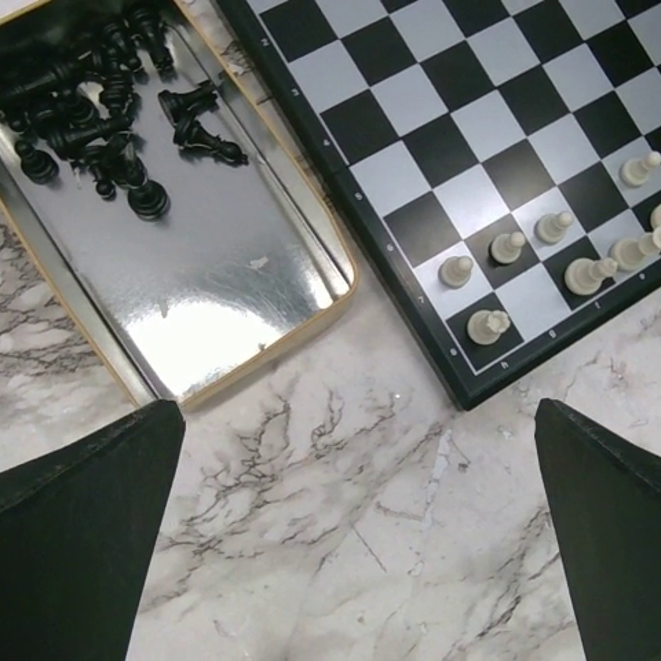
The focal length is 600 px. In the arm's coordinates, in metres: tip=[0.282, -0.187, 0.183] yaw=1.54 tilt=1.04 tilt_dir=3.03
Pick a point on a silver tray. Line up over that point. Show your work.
Silver tray: pixel (198, 289)
Going straight down, the gripper lands at: (326, 426)
Gap right in the image ≈ -0.067 m
Gap up in the image ≈ 0.069 m
Image right, in the arm's axes = (cos(yaw), sin(yaw)) = (cos(1.54), sin(1.54)) = (0.031, 1.000)
Image up, in the arm's axes = (-sin(yaw), cos(yaw)) = (-1.000, 0.031)
Move = gap right · image right + gap up · image up = -0.067 · (0.031, 1.000) + 0.069 · (-1.000, 0.031) = (-0.071, -0.065) m
Target = tip + move = (0.282, -0.187) + (-0.071, -0.065) = (0.211, -0.252) m
Length of the move = √((-0.071)² + (-0.065)²) = 0.096 m
Lined up before the move (within 0.02 m)? 0.096 ≥ 0.02, so no
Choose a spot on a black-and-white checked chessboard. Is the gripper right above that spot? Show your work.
Black-and-white checked chessboard: pixel (475, 106)
Going straight down, the gripper lands at: (326, 426)
Gap right in the image ≈ 0.079 m
Gap up in the image ≈ 0.173 m
Image right, in the arm's axes = (cos(yaw), sin(yaw)) = (cos(1.54), sin(1.54)) = (0.031, 1.000)
Image up, in the arm's axes = (-sin(yaw), cos(yaw)) = (-1.000, 0.031)
Move = gap right · image right + gap up · image up = 0.079 · (0.031, 1.000) + 0.173 · (-1.000, 0.031) = (-0.171, 0.084) m
Target = tip + move = (0.282, -0.187) + (-0.171, 0.084) = (0.111, -0.103) m
Length of the move = √((-0.171)² + 0.084²) = 0.191 m
Lined up (within 0.02 m)? 0.191 ≥ 0.02, so no
